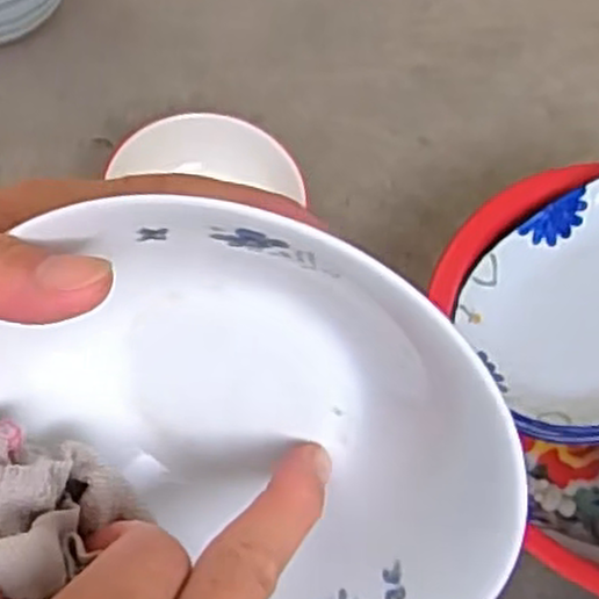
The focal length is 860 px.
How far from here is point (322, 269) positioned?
21.5 cm

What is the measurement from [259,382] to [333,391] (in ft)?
0.082

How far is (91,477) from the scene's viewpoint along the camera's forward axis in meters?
0.273

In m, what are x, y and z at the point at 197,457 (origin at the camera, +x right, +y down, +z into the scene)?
(-0.037, 0.058, 0.305)

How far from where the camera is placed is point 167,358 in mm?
290

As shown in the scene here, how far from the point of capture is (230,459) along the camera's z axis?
0.995 feet

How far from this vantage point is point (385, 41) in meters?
0.999

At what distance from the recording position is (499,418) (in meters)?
0.214

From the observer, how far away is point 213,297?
0.892 ft

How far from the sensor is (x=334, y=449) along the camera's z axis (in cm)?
29.1

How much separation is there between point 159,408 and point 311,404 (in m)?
0.055

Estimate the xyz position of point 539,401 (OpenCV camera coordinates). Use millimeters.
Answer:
(176, 79, 681)

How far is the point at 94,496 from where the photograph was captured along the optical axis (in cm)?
27.3

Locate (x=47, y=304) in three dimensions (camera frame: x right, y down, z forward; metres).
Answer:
(-0.061, 0.001, 0.203)
